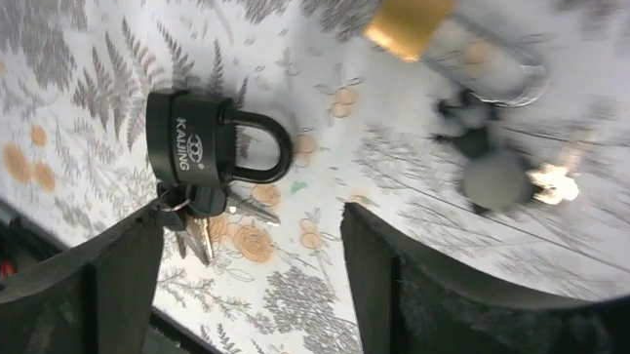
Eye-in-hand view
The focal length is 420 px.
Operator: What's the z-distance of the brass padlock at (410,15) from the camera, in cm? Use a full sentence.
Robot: The z-distance from the camera to the brass padlock at (410,15) is 17.5 cm.
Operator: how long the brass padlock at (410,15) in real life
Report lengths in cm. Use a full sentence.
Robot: The true length of the brass padlock at (410,15), not its pixel size, is 7.6 cm.
